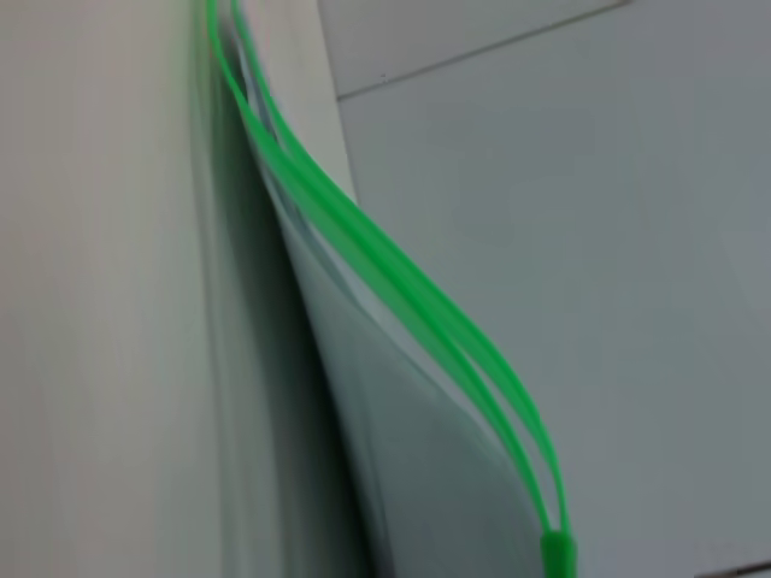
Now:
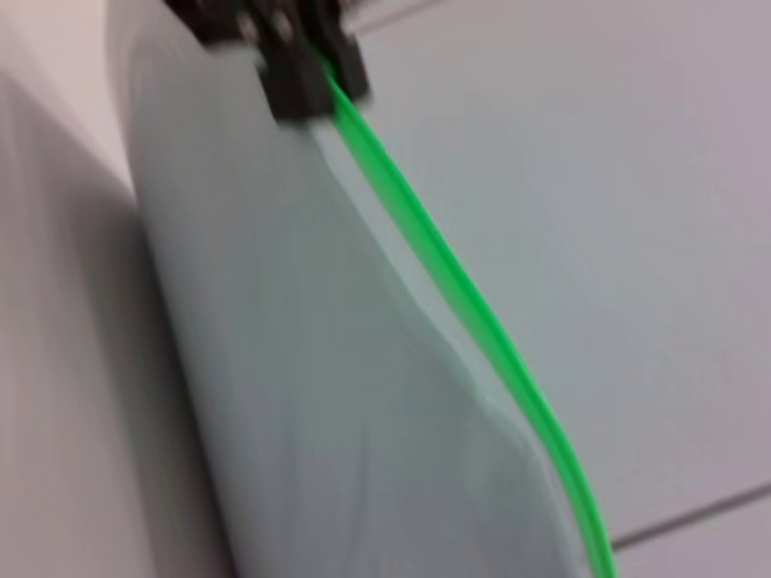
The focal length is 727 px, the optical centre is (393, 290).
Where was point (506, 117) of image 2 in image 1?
[661, 141]
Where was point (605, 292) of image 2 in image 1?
[751, 319]
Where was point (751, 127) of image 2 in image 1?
out of view
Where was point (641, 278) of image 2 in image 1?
out of view
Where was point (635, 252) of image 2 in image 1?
out of view
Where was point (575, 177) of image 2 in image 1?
[727, 205]
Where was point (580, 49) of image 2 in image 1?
[740, 81]
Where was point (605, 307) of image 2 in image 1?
[750, 334]
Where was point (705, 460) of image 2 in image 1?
out of view
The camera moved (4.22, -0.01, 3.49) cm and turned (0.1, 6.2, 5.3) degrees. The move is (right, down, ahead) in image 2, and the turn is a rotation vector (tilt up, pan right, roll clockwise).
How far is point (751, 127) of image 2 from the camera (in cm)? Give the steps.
Match in image 1: out of view, so can't triangulate
Depth ≈ 45.6 cm
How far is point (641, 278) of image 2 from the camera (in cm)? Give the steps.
Match in image 1: out of view, so can't triangulate
Depth ≈ 42.6 cm
